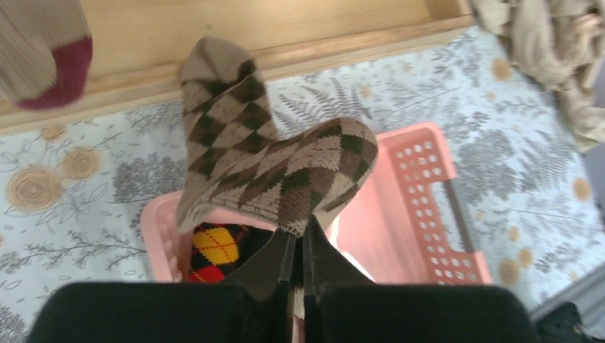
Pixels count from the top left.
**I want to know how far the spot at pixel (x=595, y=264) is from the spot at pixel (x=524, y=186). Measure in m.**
about 0.186 m

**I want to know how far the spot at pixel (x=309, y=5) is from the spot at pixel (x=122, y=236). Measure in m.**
about 0.333 m

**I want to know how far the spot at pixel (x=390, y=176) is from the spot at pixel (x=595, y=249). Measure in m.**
about 0.399 m

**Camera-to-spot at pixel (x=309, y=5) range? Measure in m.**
about 0.411 m

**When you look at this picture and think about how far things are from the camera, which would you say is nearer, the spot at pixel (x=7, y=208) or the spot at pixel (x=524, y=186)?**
the spot at pixel (x=7, y=208)

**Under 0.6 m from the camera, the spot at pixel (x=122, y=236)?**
yes

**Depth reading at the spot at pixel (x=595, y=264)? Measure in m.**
about 0.520 m

